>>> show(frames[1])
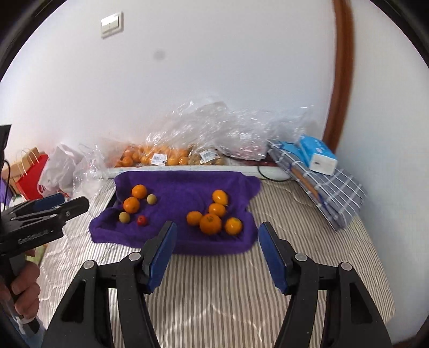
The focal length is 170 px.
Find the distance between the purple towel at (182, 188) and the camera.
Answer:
42.8cm
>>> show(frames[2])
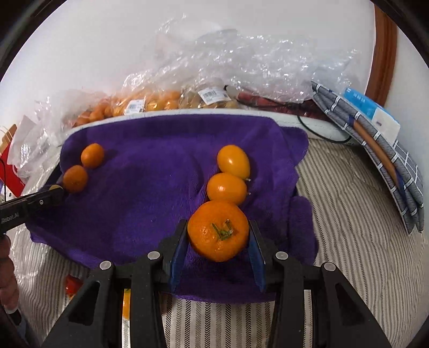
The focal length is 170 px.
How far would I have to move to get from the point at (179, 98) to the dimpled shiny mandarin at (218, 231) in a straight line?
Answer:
28.0cm
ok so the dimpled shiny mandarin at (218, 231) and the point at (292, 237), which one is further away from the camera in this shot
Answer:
The point at (292, 237)
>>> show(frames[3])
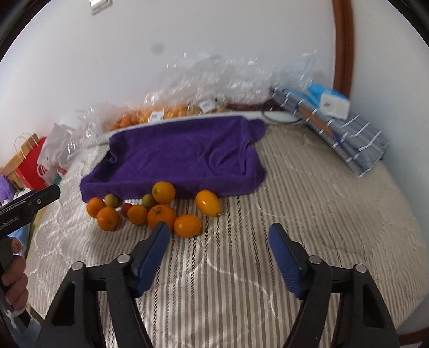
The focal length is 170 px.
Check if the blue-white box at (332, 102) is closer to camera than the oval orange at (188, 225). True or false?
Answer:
False
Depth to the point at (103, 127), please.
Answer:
42.8cm
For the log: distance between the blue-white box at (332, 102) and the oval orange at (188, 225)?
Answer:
43.0cm
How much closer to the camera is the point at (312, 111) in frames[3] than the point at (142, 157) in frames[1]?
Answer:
20.0cm
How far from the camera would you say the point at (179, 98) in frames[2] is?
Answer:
28.6cm
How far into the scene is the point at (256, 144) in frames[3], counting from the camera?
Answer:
35.9cm
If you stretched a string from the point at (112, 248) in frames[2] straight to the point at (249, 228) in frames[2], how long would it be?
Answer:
13.0cm
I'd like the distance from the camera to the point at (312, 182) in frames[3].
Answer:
26.1cm
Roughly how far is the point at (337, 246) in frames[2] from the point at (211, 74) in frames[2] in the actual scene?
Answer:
33.9cm
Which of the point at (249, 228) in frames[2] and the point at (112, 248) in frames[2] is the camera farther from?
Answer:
The point at (112, 248) in frames[2]
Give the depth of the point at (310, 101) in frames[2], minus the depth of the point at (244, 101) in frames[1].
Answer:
-25.7cm
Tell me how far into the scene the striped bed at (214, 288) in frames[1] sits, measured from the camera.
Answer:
24.3cm
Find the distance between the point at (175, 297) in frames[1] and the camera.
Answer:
22.7cm
